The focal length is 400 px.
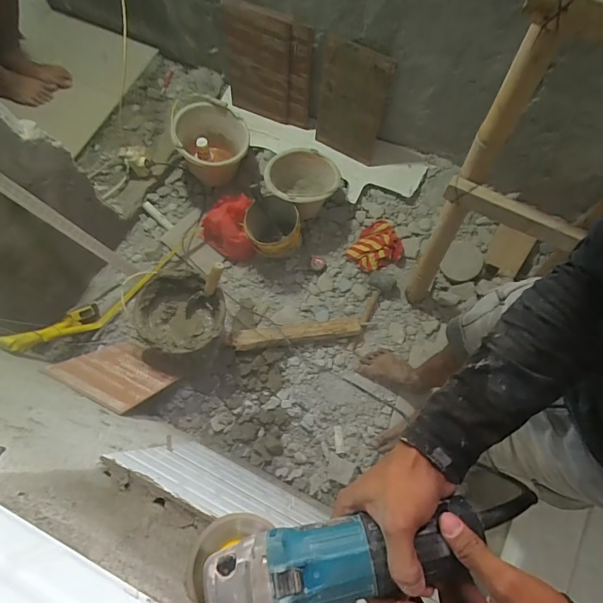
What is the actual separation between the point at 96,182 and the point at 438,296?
1.279 metres

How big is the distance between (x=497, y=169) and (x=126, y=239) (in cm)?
129.7

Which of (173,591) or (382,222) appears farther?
(382,222)

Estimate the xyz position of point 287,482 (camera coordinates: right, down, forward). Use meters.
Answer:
(-0.041, 0.542, 1.203)

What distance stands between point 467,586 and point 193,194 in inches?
57.55

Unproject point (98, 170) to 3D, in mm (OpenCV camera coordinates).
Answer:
(-725, -467, 1439)

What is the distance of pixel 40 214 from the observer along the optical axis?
1.027m

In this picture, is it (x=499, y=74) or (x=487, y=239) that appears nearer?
(x=499, y=74)

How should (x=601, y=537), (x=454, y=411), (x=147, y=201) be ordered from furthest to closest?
(x=147, y=201), (x=601, y=537), (x=454, y=411)

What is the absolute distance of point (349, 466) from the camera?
122.7cm

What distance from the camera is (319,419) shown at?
1.272 meters

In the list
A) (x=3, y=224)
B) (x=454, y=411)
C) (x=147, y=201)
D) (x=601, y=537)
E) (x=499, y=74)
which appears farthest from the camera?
(x=147, y=201)

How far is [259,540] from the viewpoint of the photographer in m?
0.345

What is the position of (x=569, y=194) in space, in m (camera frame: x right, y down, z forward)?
(0.891, -0.355, 1.340)

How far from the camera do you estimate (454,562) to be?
0.332 metres

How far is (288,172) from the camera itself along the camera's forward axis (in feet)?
4.649

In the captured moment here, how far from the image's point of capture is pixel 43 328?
1.125 metres

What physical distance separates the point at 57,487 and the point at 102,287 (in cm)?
102.4

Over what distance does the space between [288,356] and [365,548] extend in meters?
0.995

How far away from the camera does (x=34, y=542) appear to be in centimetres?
30.7

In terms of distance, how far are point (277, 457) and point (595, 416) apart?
95.8 centimetres

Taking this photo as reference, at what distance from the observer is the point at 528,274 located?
143.0 cm

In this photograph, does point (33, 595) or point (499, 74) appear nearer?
point (33, 595)
